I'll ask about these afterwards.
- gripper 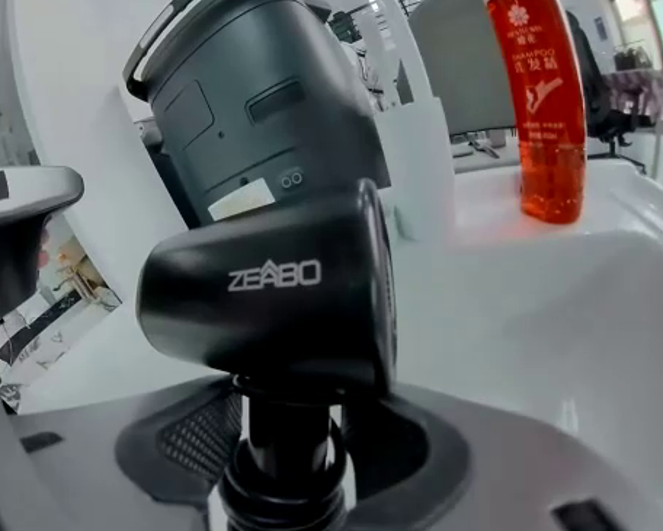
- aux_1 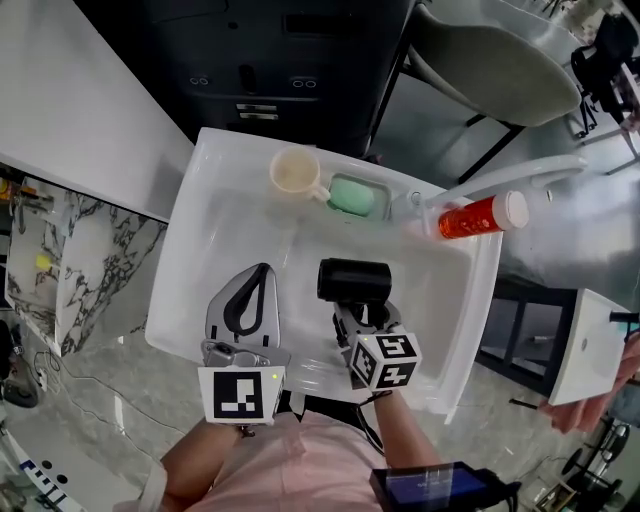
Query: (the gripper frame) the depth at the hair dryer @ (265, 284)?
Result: 64 mm, roughly.
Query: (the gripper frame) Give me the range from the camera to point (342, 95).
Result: I'd say 364 mm.
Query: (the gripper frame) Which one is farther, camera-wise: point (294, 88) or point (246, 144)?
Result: Point (246, 144) is farther.
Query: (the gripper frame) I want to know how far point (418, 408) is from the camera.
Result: 56 mm or so.
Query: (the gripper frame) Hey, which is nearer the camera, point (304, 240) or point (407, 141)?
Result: Point (304, 240) is closest.
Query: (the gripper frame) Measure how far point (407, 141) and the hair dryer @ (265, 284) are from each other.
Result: It's about 156 mm.
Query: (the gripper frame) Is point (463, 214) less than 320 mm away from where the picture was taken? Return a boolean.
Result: True
